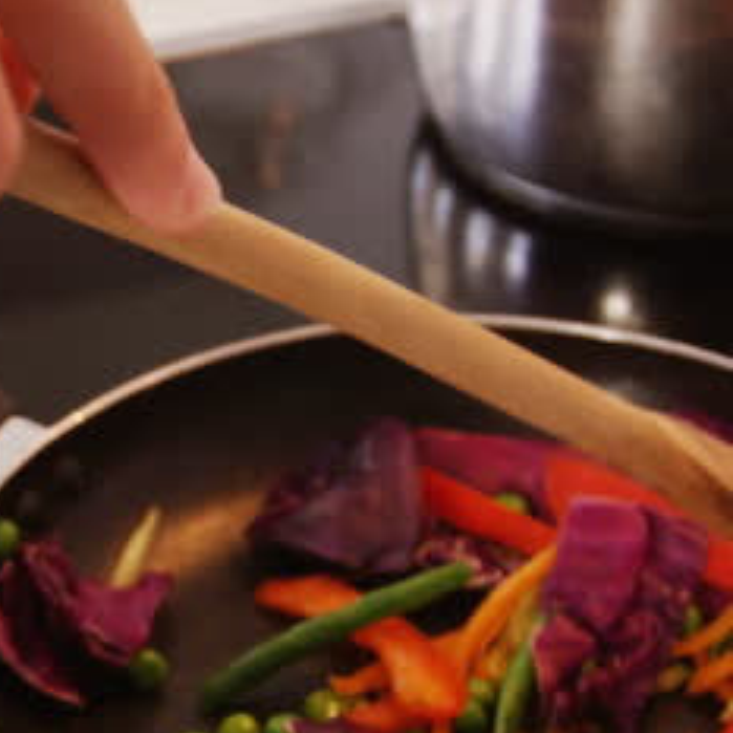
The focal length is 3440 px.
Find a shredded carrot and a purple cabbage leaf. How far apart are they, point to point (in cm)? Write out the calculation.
Shredded carrot: at (495, 615), depth ≈ 92.5 cm
Purple cabbage leaf: at (615, 615), depth ≈ 91.4 cm
Offset across the image ≈ 3.1 cm
Depth offset = 92.5 - 91.4 = 1.1 cm
Total distance = sqrt(offset across the image^2 + depth offset^2) = sqrt(3.1^2 + 1.1^2) = 3.3 cm
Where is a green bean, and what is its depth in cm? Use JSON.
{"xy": [331, 630], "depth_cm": 91.4}
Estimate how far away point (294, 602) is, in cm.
94.3
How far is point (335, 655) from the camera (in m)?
0.932
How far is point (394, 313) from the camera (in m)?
0.768
